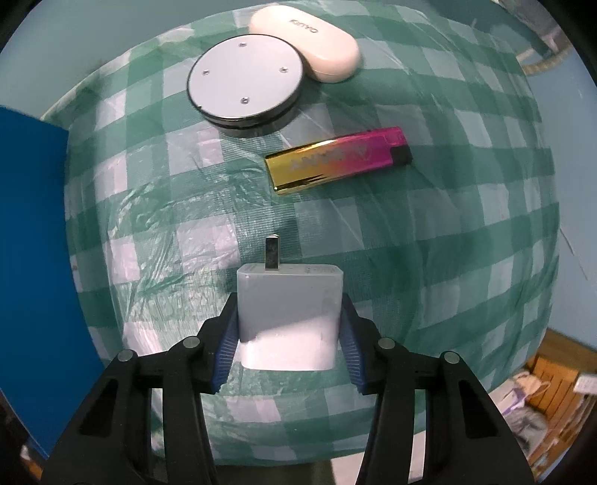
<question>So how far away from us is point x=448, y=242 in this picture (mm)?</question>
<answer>114</answer>
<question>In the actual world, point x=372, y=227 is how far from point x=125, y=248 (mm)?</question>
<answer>145</answer>
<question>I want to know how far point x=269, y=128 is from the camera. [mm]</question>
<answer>110</answer>
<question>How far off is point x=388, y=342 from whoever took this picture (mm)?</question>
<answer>75</answer>
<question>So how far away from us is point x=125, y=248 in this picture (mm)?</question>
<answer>115</answer>
